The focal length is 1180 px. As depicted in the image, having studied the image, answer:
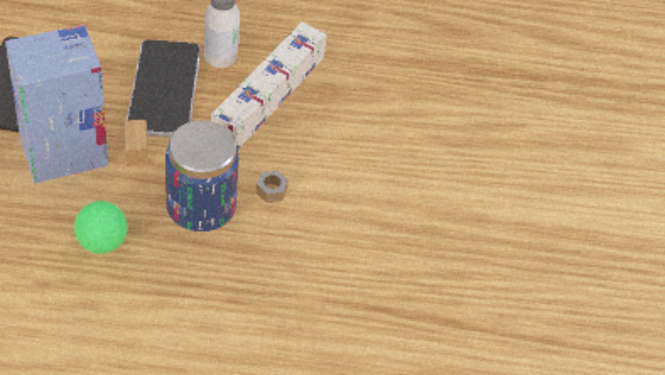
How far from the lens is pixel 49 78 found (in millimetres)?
1211

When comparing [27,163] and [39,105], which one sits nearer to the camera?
[39,105]

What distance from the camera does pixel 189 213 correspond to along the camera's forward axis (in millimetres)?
1278

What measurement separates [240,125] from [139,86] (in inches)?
6.08

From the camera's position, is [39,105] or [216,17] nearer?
[39,105]

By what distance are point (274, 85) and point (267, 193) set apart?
0.478ft

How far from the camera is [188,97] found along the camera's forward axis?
1.423 m

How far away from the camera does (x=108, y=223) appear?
1240mm

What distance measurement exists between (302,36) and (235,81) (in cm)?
10.1

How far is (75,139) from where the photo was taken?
51.07 inches

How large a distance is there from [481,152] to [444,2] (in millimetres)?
263

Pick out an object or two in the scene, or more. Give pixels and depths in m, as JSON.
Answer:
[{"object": "bottle", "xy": [221, 27], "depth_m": 1.418}, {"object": "jar", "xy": [201, 176], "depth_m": 1.232}, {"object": "block", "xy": [135, 142], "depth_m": 1.339}, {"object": "box", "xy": [270, 83], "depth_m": 1.402}]

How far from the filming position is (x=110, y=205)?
1255mm

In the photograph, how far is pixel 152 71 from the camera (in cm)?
144.4

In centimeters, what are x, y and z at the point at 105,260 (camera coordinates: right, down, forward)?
(-24.5, 8.0, 127.2)

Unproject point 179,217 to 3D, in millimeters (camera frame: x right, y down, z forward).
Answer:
(-167, 32, 1291)

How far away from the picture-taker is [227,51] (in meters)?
1.451
